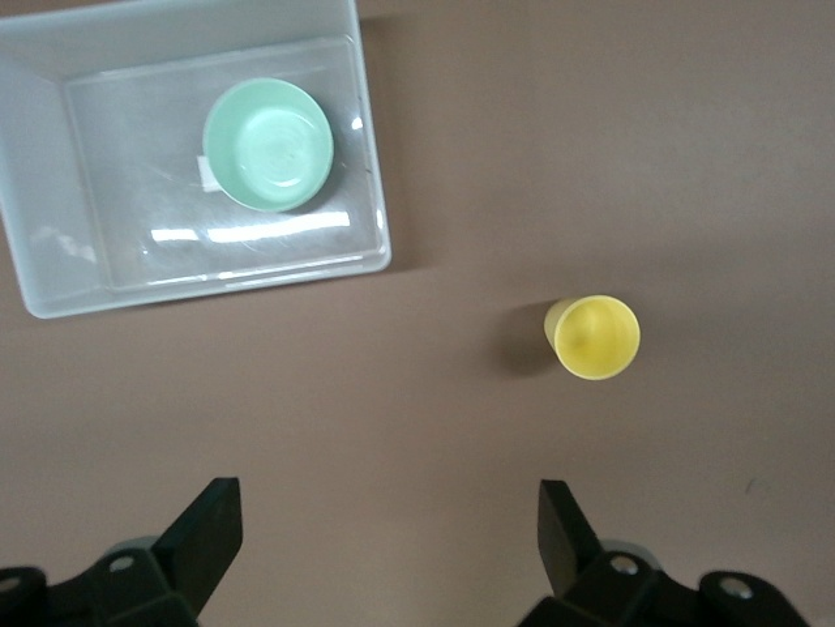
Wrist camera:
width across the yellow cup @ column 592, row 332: 8.1 cm
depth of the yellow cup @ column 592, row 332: 52.8 cm
